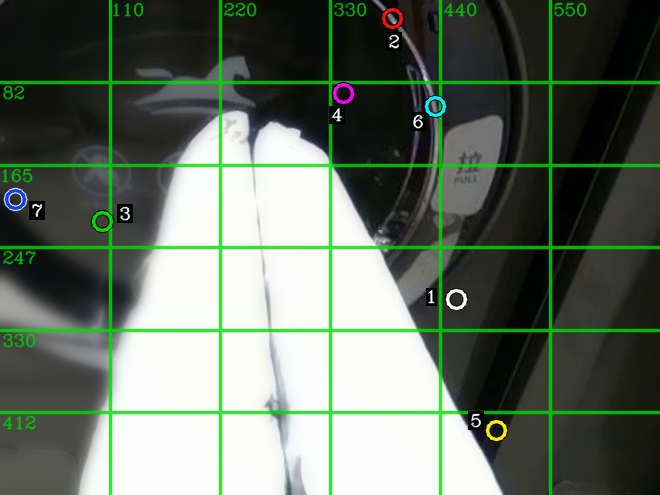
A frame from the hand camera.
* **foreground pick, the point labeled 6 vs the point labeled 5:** point labeled 6
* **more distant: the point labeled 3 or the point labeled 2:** point labeled 3
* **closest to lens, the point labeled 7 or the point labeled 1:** point labeled 7
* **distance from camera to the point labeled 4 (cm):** 72.4
